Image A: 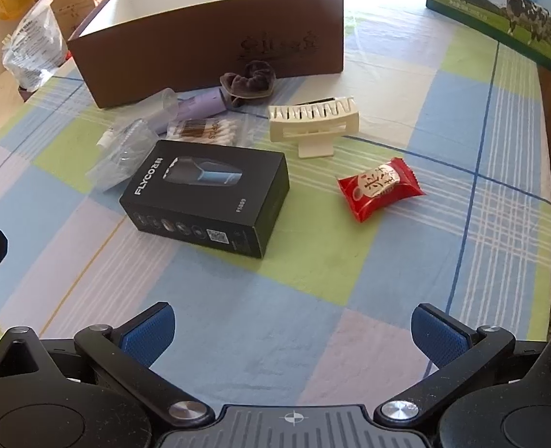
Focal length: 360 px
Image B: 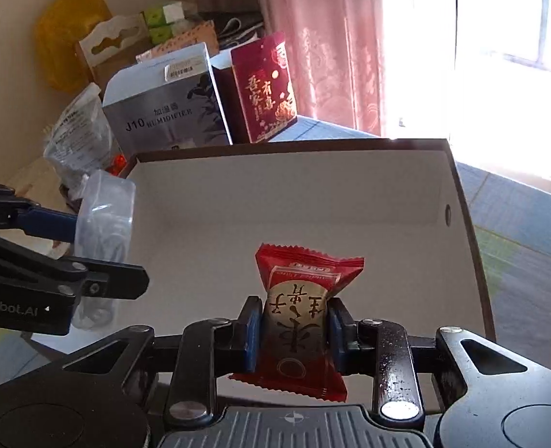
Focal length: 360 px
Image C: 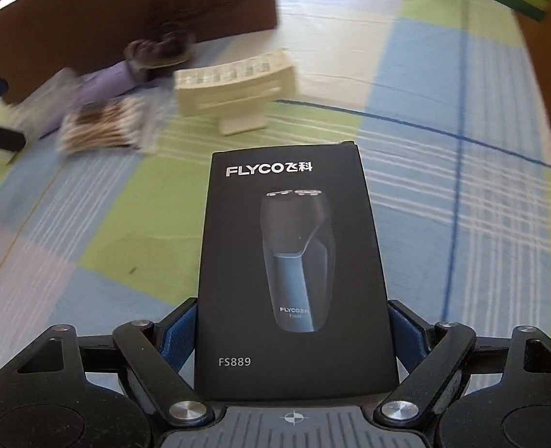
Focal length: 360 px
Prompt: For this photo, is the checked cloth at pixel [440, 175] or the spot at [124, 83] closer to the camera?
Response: the checked cloth at pixel [440, 175]

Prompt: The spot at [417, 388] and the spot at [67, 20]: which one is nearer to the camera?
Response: the spot at [417, 388]

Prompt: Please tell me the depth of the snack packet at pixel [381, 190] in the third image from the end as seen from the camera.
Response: 28.5 centimetres

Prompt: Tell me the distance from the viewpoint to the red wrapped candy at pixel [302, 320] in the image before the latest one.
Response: 11.8 centimetres

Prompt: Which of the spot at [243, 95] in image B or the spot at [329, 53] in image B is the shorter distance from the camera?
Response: the spot at [243, 95] in image B

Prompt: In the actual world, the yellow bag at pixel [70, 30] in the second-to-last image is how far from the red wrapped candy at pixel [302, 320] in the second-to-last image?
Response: 153.0 centimetres

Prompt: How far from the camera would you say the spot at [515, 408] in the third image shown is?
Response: 5.0 centimetres

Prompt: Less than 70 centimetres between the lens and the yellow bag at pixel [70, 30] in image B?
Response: no

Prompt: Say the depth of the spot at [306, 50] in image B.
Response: 141.3 centimetres

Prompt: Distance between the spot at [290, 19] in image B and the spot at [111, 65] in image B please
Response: 76.0 centimetres

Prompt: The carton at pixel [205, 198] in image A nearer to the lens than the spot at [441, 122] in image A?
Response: yes

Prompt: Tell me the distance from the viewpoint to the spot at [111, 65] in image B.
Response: 102.5 centimetres

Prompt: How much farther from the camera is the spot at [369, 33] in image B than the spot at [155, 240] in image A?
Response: 88.8 centimetres

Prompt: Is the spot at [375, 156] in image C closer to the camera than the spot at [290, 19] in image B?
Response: yes

